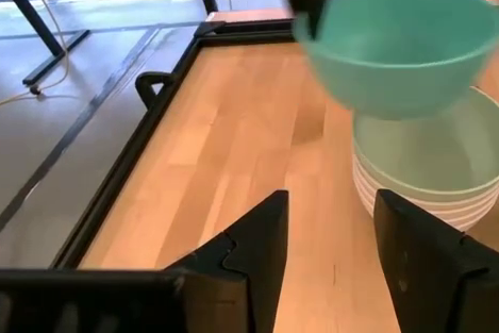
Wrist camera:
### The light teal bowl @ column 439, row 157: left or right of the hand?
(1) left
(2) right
(2) right

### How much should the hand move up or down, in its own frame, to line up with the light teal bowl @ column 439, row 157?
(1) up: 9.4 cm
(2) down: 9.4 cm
(2) down: 9.4 cm

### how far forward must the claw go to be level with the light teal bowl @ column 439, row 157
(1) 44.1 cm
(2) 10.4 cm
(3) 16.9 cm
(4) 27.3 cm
(4) 27.3 cm

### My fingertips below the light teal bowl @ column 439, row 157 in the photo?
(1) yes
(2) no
(1) yes

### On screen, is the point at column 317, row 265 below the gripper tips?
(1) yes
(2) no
(1) yes

